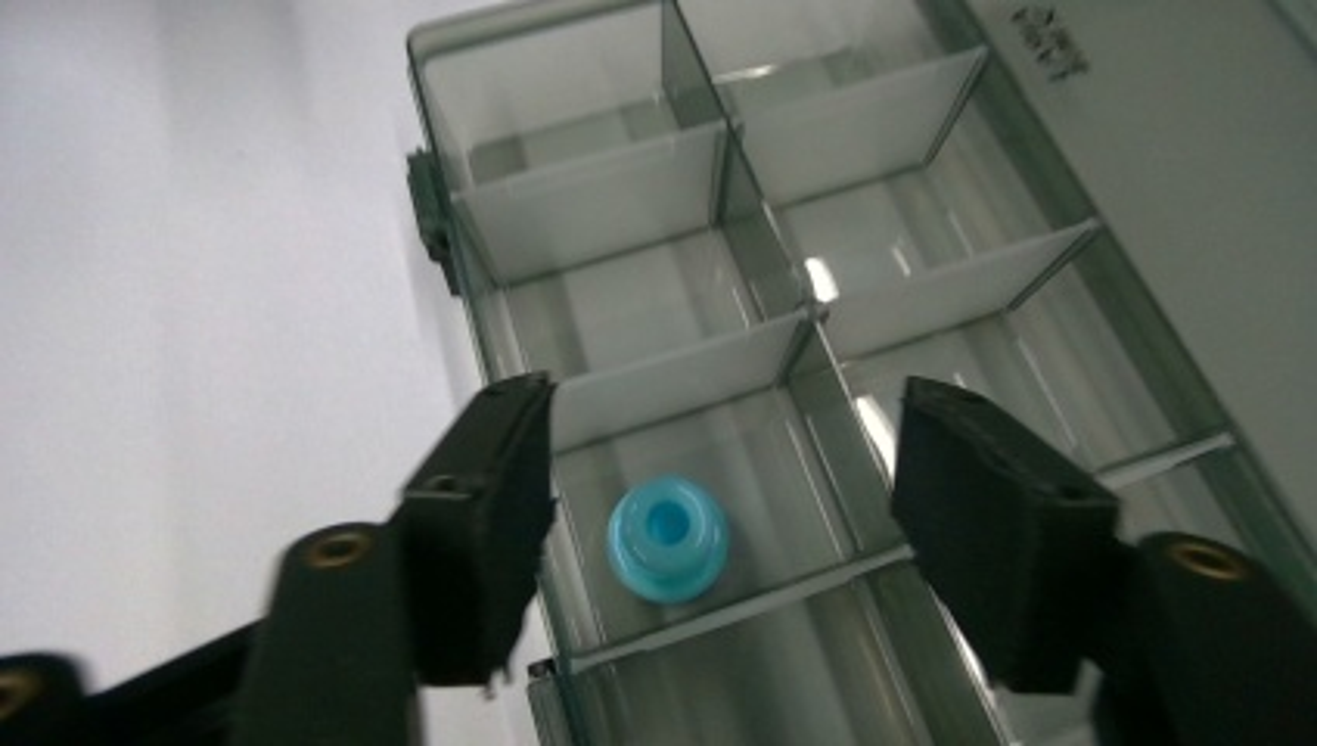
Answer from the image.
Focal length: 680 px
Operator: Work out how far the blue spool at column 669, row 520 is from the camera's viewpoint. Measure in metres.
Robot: The blue spool at column 669, row 520 sits about 0.127 m away.
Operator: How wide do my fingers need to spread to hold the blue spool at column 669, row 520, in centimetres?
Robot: roughly 2.2 cm
